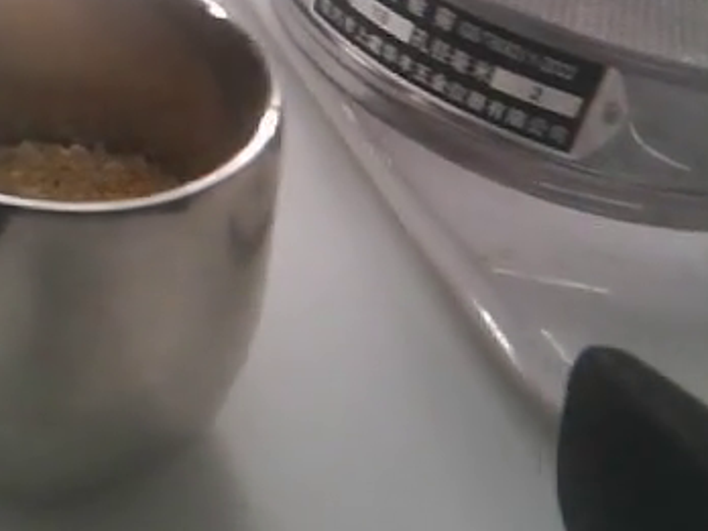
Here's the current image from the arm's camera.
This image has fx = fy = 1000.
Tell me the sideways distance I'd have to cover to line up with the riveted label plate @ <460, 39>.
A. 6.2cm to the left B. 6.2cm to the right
B.
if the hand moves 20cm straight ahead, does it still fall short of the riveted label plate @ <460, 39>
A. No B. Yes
A.
